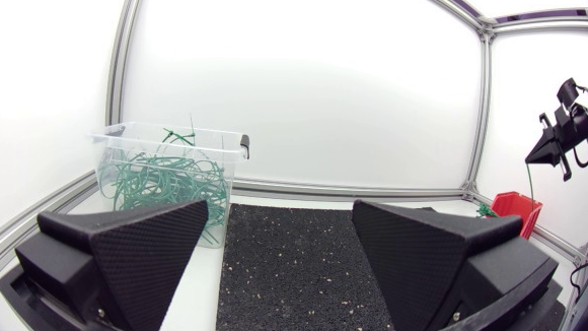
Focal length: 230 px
[request] What's the camera depth reading for point (347, 128)?
[reply] 65.5 cm
[request] In terms of distance to the camera, which is greater: point (361, 227) or point (301, 147)?
[reply] point (301, 147)
[request] What's farther from the viewpoint: point (340, 272) or point (185, 292)?
[reply] point (340, 272)
[request] Depth to point (160, 251), please.
[reply] 6.4 cm
[request] Depth of point (352, 311) from the viewer?
[reply] 25.1 cm
